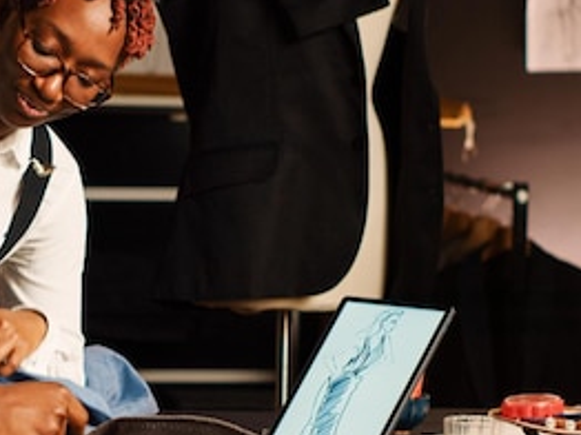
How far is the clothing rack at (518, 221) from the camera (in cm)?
418.0
